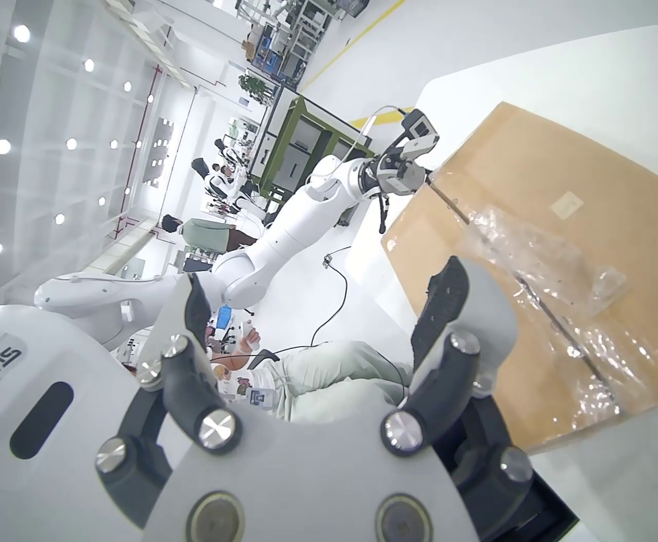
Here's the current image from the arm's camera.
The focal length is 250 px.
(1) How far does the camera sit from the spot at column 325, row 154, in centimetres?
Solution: 181.7 cm.
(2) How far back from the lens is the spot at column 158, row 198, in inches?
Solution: 234.1 in.
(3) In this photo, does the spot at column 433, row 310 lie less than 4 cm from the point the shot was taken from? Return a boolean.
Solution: False
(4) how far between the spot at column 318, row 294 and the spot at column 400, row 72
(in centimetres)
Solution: 208.4 cm.
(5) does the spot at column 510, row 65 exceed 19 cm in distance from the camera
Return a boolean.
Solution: True
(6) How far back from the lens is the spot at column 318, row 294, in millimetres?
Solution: 2237 mm.
